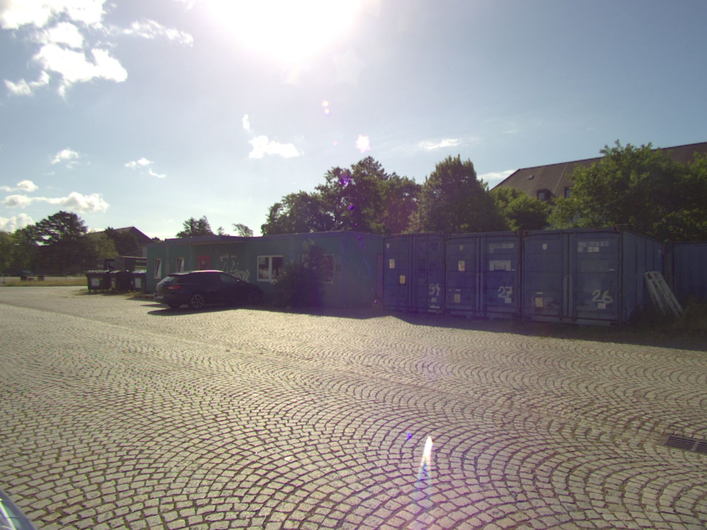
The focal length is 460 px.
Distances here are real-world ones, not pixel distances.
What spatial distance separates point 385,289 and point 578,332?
9.68m

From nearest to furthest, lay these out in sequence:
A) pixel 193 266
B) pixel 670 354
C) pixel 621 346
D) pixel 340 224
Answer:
1. pixel 670 354
2. pixel 621 346
3. pixel 193 266
4. pixel 340 224

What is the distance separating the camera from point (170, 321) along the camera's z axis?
1440 cm

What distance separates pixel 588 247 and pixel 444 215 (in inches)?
1178

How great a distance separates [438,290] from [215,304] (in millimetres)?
8823

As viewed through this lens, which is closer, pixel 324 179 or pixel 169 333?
pixel 169 333

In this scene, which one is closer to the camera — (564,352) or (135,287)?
(564,352)

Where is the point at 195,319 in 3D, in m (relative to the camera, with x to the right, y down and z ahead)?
(-4.94, 1.66, 14.67)

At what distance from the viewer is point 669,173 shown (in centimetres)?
2709

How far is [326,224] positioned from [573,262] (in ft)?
123

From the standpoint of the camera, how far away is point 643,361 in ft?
25.7

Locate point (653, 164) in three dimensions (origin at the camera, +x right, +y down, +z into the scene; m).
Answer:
(18.29, -5.94, 27.87)

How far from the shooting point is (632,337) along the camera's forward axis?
10759 mm

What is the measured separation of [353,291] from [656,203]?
20.0 meters

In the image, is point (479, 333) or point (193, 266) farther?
point (193, 266)

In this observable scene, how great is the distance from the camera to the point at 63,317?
15571mm

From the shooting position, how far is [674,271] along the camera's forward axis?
54.2ft

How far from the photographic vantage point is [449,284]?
14627 millimetres

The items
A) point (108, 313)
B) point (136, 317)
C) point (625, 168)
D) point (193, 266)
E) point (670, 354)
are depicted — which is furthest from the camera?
point (625, 168)

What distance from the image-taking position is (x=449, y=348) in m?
9.27

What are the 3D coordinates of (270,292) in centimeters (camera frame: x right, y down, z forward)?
(-373, 121, 2094)

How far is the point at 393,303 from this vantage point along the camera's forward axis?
16.1 meters

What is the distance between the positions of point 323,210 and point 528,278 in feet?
126
